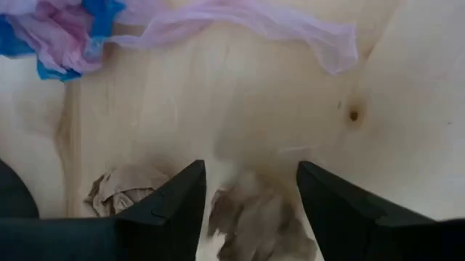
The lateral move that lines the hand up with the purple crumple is 0.093 meters left.
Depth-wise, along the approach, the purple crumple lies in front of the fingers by 0.018 meters.
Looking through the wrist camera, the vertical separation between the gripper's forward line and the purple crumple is 0.063 meters up.
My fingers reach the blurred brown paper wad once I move 0.001 meters left, 0.023 meters down and 0.002 meters back.
